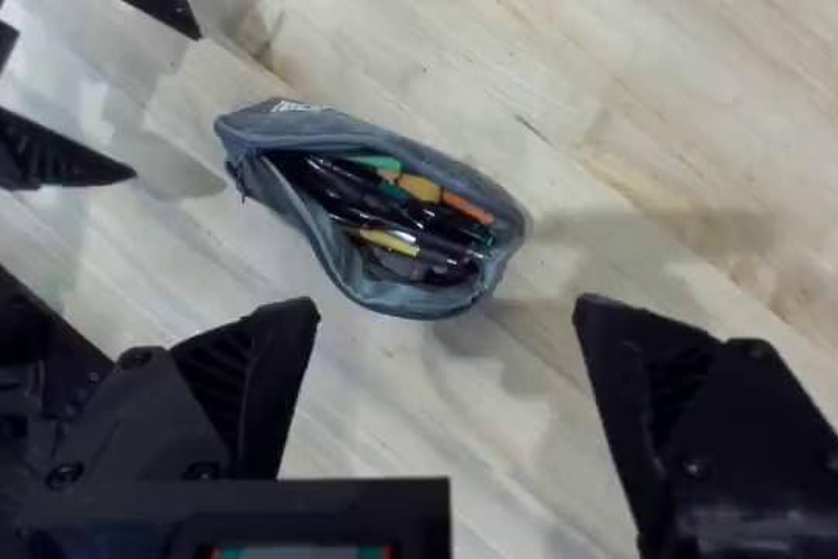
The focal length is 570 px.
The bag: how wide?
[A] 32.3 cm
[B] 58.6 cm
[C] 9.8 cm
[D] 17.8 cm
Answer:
[C]
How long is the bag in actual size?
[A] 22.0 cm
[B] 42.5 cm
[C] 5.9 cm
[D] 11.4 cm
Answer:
[A]
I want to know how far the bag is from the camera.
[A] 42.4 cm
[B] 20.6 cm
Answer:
[A]
